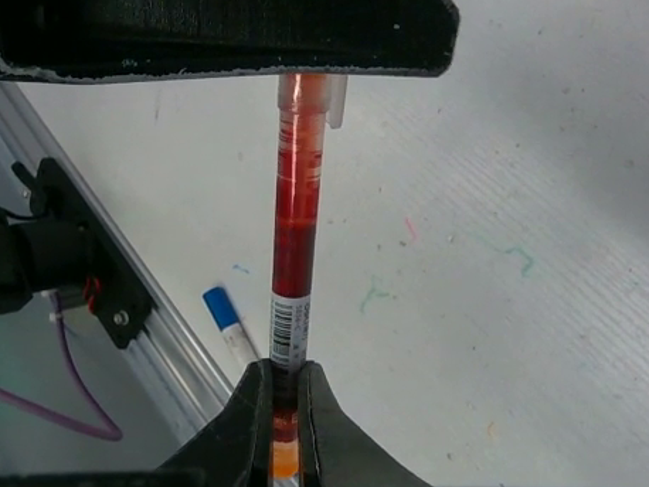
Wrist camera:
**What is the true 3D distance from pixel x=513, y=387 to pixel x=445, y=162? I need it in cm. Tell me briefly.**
Taking depth into account, pixel x=513, y=387 and pixel x=445, y=162 are 12.0cm apart.

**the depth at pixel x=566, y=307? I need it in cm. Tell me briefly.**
Relative to the camera, pixel x=566, y=307 sits at a depth of 26.6cm.

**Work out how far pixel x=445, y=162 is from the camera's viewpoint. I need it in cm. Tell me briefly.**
The camera is separated from pixel x=445, y=162 by 29.2cm.

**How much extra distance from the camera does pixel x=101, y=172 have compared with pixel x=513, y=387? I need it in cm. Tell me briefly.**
Compared with pixel x=513, y=387, pixel x=101, y=172 is farther from the lens by 20.2cm.

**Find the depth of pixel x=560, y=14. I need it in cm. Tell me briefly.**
The camera sees pixel x=560, y=14 at a depth of 24.9cm.

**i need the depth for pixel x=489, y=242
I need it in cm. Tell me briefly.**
From the lens, pixel x=489, y=242 is about 28.4cm away.

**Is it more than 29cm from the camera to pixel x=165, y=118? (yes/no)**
yes

